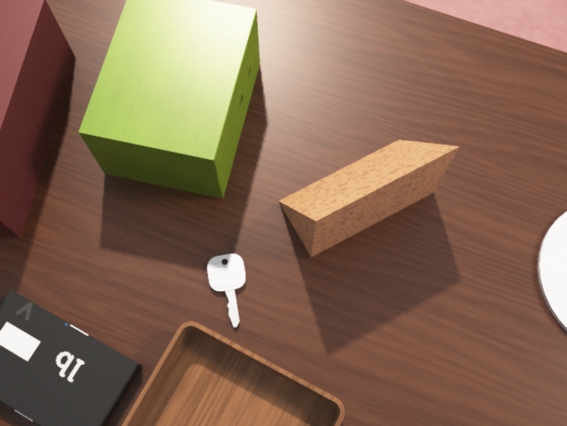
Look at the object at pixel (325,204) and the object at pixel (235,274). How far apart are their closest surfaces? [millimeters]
38

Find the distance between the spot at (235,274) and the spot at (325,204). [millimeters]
75

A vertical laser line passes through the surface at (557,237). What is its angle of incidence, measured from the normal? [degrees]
0

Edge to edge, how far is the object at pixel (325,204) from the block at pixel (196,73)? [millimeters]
34

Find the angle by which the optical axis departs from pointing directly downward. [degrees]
20

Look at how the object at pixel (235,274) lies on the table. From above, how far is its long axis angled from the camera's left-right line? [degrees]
80

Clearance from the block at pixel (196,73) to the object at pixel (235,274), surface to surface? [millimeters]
38

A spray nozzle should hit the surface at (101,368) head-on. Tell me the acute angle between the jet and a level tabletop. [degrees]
90

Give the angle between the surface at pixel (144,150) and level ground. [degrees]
89

